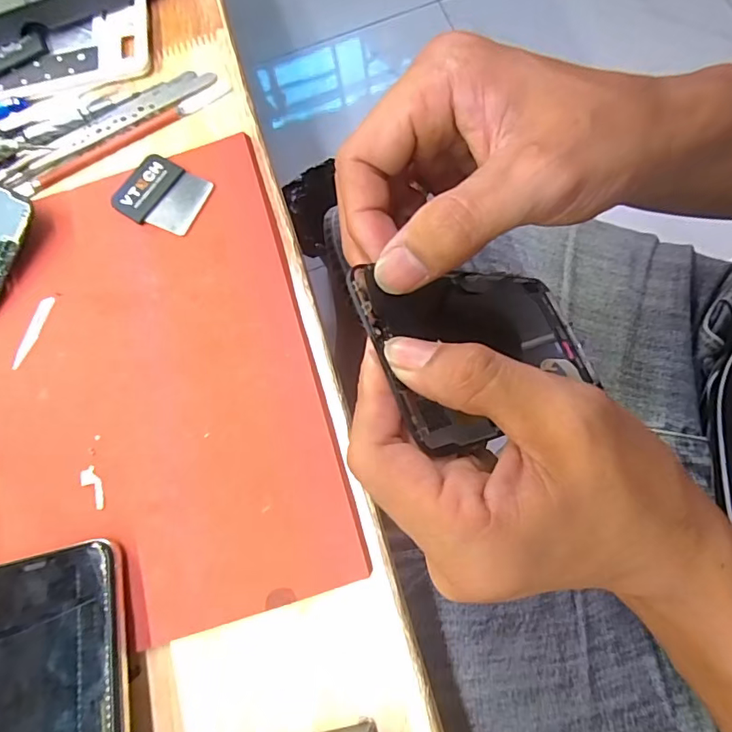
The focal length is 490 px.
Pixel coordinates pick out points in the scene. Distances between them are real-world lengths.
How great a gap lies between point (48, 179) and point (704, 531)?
362mm

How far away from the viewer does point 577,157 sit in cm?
15.2

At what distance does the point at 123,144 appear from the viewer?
0.971ft

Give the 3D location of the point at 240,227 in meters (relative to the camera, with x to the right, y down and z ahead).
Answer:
(-0.068, -0.075, 0.268)

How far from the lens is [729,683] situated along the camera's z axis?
159 mm

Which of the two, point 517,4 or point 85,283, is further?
point 517,4

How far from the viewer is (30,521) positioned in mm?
230

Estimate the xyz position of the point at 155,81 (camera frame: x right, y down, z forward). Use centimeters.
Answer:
(-12.9, -17.5, 30.4)

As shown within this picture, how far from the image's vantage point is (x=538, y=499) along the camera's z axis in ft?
0.455

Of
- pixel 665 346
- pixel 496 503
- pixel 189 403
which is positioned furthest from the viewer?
pixel 665 346

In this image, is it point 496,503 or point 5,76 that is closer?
point 496,503

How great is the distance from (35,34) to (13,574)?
320 mm

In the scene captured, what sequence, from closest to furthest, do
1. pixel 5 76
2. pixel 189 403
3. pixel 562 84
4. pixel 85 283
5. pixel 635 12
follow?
pixel 562 84 < pixel 189 403 < pixel 85 283 < pixel 5 76 < pixel 635 12

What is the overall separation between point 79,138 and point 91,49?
71mm

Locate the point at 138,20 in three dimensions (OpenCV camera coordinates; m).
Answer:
(-0.147, -0.223, 0.318)

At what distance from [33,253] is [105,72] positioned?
0.425ft

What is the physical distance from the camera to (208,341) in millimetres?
251

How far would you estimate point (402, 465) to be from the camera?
0.148m

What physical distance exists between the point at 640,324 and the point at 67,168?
16.25 inches

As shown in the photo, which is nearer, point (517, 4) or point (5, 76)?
point (5, 76)

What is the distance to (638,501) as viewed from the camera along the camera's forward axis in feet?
0.473

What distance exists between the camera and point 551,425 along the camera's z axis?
14.2cm

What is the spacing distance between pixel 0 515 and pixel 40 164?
0.647ft
